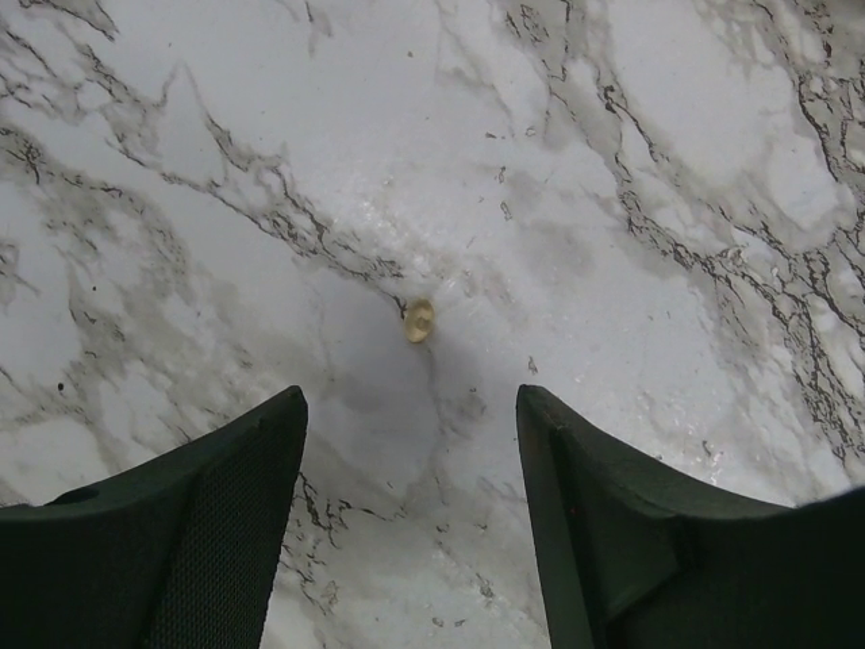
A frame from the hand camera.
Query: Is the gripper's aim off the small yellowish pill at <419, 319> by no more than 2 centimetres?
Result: yes
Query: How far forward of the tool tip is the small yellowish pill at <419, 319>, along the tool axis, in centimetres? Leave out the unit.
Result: 3.7
